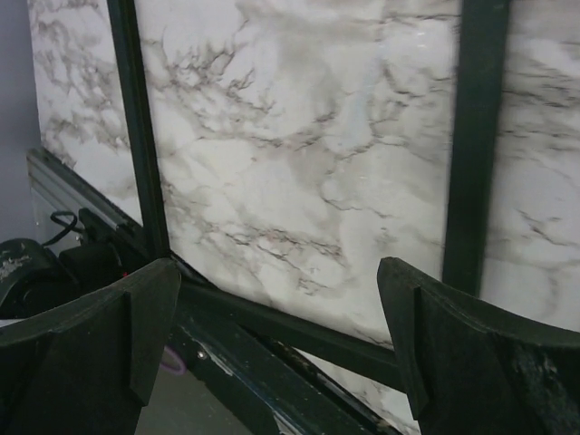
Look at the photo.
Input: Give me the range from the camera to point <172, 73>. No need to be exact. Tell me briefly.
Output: From where the picture was taken, point <172, 73> is about 33 cm away.
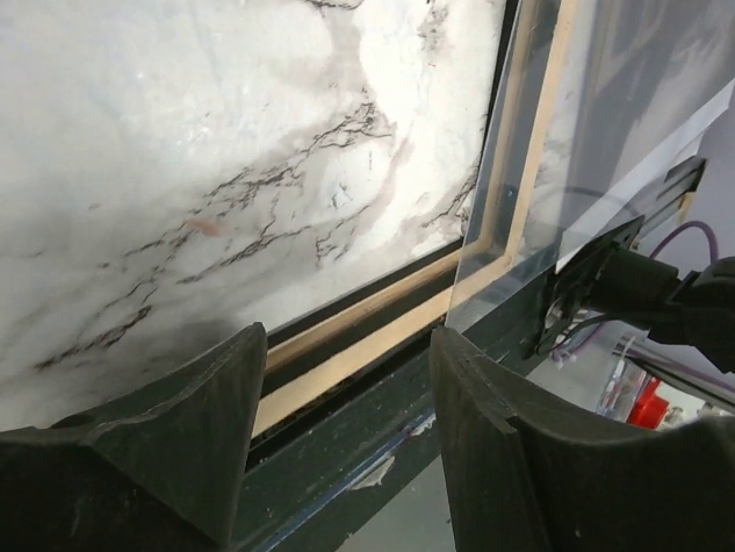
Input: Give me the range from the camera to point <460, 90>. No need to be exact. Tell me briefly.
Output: From where the picture was taken, point <460, 90> is about 19 cm away.
